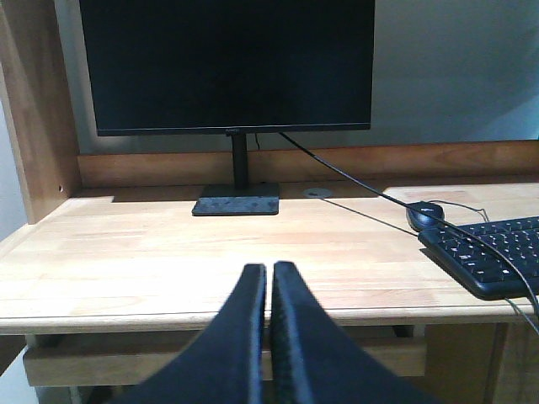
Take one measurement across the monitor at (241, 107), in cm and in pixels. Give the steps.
True size: about 53.8 cm
Edges: (93, 107), (370, 107)
Size in pixels = 370 - 93 = 277 px
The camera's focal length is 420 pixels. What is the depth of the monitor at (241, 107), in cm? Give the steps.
Distance = focal length * true size / size in pixels = 420 * 53.8 / 277 = 81.6 cm
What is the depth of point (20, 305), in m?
0.541
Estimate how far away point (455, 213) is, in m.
0.799
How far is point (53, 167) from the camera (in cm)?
87.1
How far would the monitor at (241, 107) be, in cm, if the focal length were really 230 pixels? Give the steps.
Distance = focal length * true size / size in pixels = 230 * 53.8 / 277 = 44.7 cm
